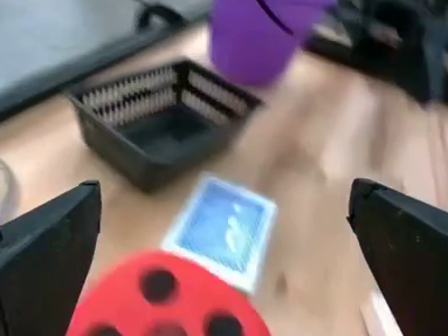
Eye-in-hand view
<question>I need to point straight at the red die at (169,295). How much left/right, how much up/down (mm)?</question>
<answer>left: 21, down: 64</answer>
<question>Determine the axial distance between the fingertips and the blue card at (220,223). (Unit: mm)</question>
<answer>143</answer>
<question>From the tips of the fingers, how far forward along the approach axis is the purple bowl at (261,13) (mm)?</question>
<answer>353</answer>
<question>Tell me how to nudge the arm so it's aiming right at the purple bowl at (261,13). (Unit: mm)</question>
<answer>right: 65, up: 32</answer>
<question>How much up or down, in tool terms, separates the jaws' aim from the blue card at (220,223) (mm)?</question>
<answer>down: 106</answer>
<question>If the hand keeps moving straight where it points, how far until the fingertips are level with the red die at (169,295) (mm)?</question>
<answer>28</answer>
